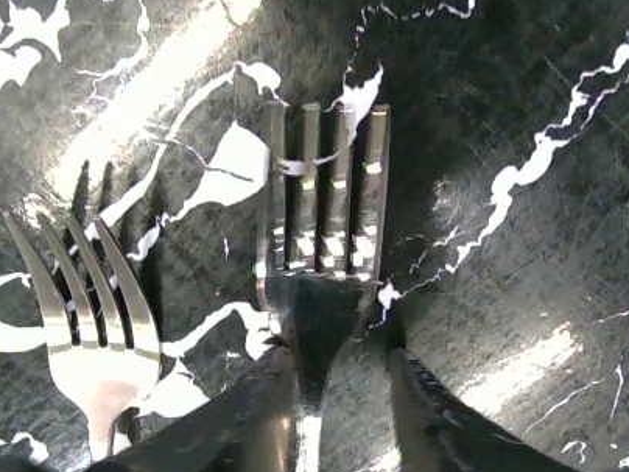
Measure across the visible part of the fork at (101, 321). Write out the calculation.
Physical span ≈ 2.7 cm
Opposite edges: (45, 338), (148, 307)
Span in the image = √((148 - 45)² + (338 - 307)²) = 108 px
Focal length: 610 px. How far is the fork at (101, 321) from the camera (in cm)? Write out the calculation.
Depth = focal length · physical span / span in the image = 610 · 2.7 / 108 = 15.2 cm
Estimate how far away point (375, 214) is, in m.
0.14
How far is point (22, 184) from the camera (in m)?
0.13
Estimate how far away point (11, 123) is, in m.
0.13
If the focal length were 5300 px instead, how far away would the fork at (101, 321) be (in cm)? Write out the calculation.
Depth = focal length · physical span / span in the image = 5300 · 2.7 / 108 = 132.5 cm
